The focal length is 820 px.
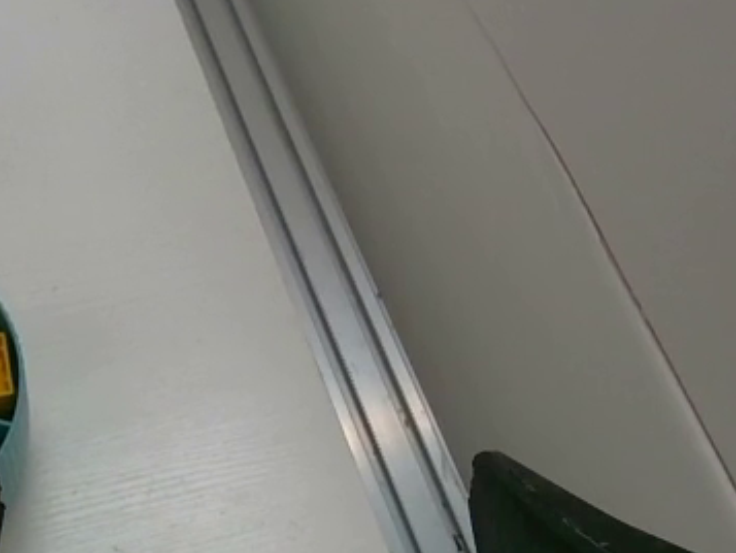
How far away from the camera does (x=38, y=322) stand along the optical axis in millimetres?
452

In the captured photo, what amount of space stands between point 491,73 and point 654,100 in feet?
0.35

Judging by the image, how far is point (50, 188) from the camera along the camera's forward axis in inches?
19.71

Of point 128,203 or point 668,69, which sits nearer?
point 668,69

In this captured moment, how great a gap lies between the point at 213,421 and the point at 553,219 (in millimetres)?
212

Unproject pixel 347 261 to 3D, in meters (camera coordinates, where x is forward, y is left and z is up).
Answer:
(0.563, 0.015, 0.010)

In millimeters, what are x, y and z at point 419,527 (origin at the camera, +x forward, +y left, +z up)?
(479, -30, -149)

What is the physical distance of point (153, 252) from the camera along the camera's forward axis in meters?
0.50

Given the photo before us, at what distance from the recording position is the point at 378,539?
448 mm

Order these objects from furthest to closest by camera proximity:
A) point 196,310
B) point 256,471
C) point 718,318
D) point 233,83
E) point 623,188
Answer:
point 233,83 → point 196,310 → point 256,471 → point 623,188 → point 718,318

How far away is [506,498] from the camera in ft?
0.41

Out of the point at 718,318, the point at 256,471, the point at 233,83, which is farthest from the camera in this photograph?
the point at 233,83

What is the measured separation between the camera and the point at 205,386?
464 millimetres

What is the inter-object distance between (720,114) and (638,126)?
0.04 m

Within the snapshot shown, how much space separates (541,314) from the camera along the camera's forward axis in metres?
0.45

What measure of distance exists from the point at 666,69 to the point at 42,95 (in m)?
0.38

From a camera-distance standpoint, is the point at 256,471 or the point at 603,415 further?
the point at 256,471

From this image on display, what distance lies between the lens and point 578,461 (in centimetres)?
43.5

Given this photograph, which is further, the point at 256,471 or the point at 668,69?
the point at 256,471

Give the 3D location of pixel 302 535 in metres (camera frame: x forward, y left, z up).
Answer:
(0.436, 0.036, -0.142)

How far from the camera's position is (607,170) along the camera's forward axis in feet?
1.30

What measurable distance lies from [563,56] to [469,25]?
0.07 meters

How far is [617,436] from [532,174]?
0.14m
